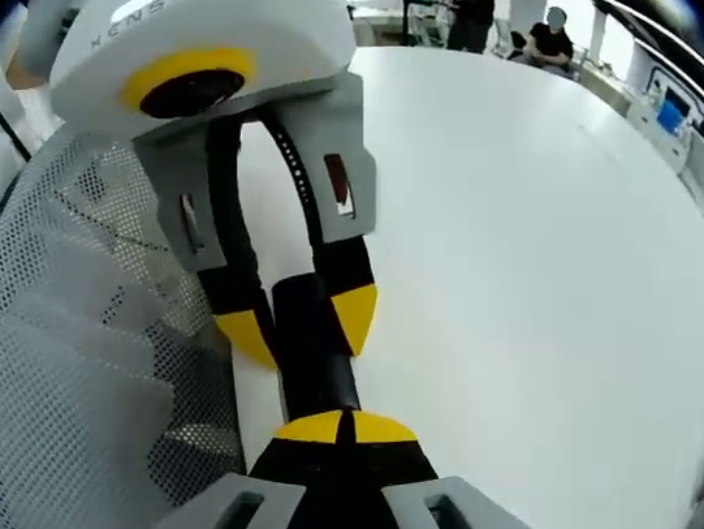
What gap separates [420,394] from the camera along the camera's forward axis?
5.48 inches

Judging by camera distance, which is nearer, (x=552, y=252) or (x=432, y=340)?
(x=432, y=340)

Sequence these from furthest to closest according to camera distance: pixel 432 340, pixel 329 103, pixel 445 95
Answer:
pixel 445 95
pixel 432 340
pixel 329 103

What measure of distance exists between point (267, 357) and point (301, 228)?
105 millimetres

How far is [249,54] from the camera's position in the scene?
38mm

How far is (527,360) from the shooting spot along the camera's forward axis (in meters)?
0.143

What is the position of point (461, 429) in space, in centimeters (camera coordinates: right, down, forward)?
(6.3, 9.2, 12.5)

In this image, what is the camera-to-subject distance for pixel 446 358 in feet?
0.489

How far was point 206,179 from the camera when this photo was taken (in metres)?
0.092

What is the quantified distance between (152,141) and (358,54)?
0.629 metres

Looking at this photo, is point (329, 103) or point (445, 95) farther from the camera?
point (445, 95)

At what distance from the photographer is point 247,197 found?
0.232 meters

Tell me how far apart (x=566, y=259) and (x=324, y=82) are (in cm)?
22.5

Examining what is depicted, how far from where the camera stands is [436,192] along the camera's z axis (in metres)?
0.224

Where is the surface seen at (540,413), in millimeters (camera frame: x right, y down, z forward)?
(120, 91, 123)

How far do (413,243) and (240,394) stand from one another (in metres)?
0.155

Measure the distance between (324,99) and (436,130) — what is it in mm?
246

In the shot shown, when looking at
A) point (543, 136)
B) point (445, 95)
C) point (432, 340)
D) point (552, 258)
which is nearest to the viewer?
point (432, 340)

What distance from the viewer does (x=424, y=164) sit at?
24.7 centimetres

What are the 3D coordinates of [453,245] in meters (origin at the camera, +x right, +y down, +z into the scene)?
(0.075, -0.014, 0.193)

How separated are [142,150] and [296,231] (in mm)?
136

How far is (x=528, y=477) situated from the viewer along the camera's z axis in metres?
0.101

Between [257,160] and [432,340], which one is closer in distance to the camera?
[432,340]
